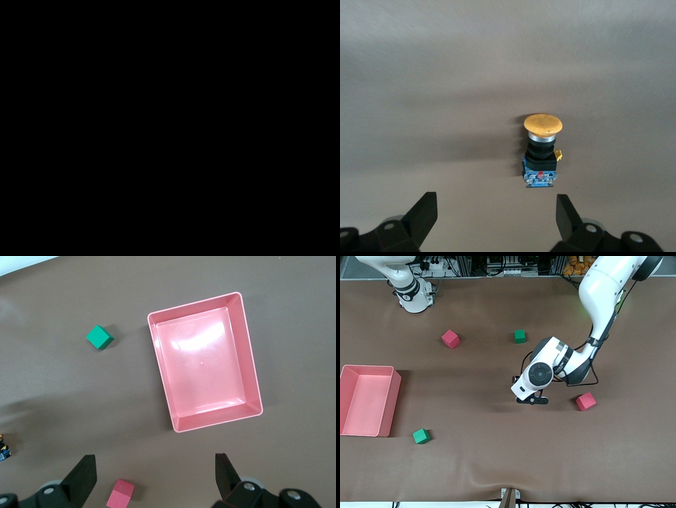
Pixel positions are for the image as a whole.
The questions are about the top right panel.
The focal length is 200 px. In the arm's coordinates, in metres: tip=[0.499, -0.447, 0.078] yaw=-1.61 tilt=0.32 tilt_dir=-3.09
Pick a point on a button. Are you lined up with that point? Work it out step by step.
Button: at (542, 153)
Where the gripper would land: (498, 153)
Gap right in the image ≈ 0.045 m
Gap up in the image ≈ 0.016 m
Image right, in the arm's axes = (cos(yaw), sin(yaw)) = (cos(-1.61), sin(-1.61)) = (-0.039, -0.999)
Image up, in the arm's axes = (-sin(yaw), cos(yaw)) = (0.999, -0.039)
Move = gap right · image right + gap up · image up = 0.045 · (-0.039, -0.999) + 0.016 · (0.999, -0.039) = (0.014, -0.046) m
Target = tip + move = (0.499, -0.447) + (0.014, -0.046) = (0.513, -0.493) m
Length of the move = √(0.014² + (-0.046)²) = 0.048 m
Lined up (within 0.02 m)? 0.048 ≥ 0.02, so no
